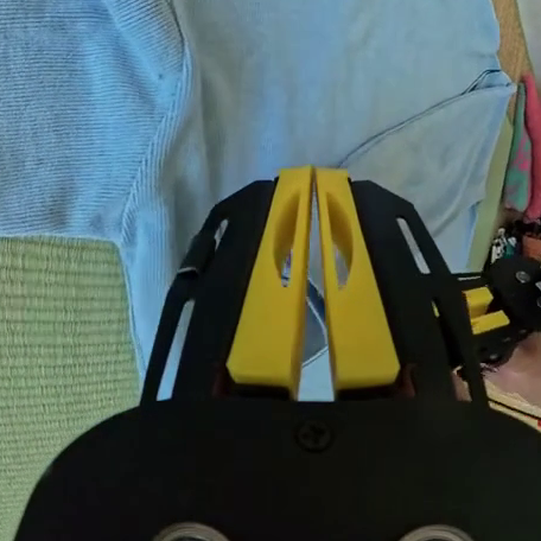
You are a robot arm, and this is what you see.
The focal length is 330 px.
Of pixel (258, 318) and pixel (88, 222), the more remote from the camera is pixel (88, 222).
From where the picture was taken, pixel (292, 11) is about 18.6 centimetres away.
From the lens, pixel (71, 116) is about 14.0 centimetres away.
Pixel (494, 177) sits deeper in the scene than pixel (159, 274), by 53.6 centimetres.
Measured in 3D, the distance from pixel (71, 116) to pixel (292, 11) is 16.5 centimetres.
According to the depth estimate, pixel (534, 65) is 78.7 centimetres from the camera.
